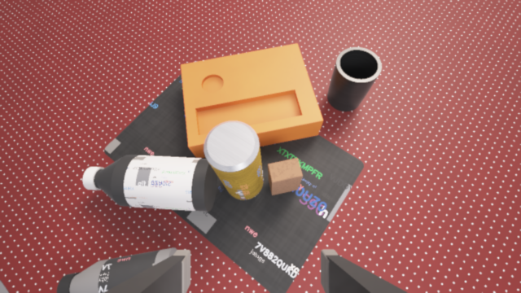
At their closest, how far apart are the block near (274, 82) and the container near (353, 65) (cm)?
3.0
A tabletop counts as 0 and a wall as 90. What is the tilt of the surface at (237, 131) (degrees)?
0
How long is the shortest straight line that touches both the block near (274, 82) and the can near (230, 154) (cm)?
2.2
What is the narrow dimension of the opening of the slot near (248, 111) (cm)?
4.3
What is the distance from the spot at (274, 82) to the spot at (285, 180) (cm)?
15.3
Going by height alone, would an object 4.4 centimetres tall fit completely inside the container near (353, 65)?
Yes
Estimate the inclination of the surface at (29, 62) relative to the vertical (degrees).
90
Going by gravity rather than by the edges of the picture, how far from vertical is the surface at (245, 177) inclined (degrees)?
0
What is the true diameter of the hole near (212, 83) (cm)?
3.3
